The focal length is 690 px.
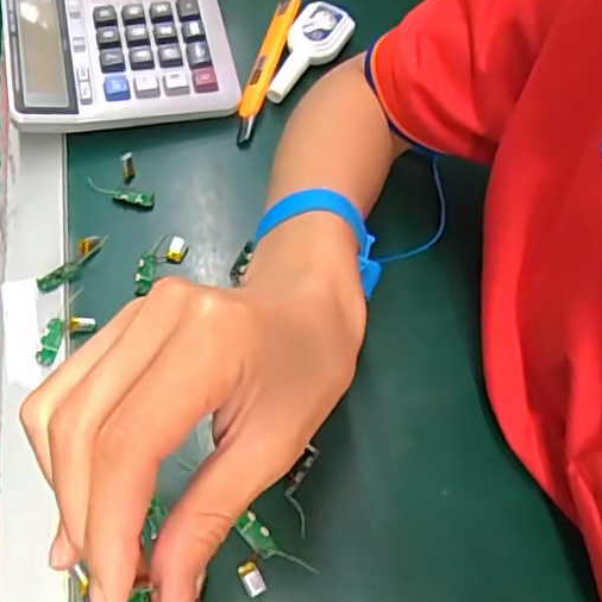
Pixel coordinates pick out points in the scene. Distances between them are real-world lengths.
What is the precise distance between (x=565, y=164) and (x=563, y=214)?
2.3 centimetres

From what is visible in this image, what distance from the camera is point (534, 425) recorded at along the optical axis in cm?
38.2

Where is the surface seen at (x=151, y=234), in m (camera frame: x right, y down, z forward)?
(-0.098, -0.043, 0.443)

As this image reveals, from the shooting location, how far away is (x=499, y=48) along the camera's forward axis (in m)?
0.318

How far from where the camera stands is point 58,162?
1.504 ft

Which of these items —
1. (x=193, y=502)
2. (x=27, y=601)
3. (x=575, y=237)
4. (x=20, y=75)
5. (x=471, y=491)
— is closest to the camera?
(x=193, y=502)

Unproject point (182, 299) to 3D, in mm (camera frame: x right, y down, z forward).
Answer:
(-35, -1, 200)

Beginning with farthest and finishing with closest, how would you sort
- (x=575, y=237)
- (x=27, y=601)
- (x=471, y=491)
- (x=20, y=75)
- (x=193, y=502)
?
(x=20, y=75) > (x=471, y=491) > (x=27, y=601) > (x=575, y=237) > (x=193, y=502)

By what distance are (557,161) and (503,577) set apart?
0.709 feet

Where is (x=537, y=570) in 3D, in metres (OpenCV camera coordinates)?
(0.121, 0.138, 0.384)

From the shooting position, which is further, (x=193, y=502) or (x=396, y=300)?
(x=396, y=300)

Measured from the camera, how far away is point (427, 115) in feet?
1.197

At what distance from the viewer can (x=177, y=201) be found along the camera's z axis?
17.93 inches

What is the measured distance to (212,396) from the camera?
0.625 feet

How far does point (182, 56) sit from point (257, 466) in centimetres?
35.6

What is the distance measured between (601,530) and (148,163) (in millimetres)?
335

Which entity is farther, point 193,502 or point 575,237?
point 575,237

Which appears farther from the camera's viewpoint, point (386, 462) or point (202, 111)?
point (202, 111)

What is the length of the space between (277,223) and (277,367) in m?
0.114

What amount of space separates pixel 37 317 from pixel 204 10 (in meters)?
0.247

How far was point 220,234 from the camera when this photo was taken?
0.447 metres

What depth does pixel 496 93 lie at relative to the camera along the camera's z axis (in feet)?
1.073

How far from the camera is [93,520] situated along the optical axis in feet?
0.597
